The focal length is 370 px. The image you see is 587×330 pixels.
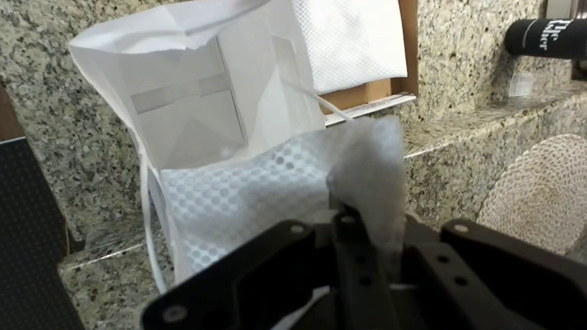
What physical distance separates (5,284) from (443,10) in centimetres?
155.2

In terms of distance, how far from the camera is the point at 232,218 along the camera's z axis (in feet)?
0.567

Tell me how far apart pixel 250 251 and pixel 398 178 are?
0.056 meters

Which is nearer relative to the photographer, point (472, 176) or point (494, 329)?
point (494, 329)

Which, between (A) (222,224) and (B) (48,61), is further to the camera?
(B) (48,61)

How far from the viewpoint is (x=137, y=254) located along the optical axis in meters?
0.511

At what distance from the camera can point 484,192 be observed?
2.407 feet

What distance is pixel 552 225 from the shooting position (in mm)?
856

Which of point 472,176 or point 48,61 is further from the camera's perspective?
point 472,176

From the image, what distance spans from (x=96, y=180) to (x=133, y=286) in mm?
172

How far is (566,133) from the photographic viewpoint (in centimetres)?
77.5

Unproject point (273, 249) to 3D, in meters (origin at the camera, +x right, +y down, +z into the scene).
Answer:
(-0.006, 0.025, 0.109)

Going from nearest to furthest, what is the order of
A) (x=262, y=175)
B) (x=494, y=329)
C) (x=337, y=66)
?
(x=494, y=329) < (x=262, y=175) < (x=337, y=66)

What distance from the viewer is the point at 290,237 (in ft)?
0.377

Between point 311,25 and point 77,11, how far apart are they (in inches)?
12.78

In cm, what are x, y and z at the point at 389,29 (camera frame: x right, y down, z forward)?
(16.0, -22.7, 62.5)

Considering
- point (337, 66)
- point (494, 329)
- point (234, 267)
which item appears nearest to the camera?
point (494, 329)

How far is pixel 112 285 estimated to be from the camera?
1.675 feet

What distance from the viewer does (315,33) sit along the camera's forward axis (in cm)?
58.2

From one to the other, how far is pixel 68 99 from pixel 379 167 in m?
0.522

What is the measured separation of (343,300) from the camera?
0.273 feet

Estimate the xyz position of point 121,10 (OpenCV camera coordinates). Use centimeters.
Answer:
(-23.4, -21.0, 50.2)
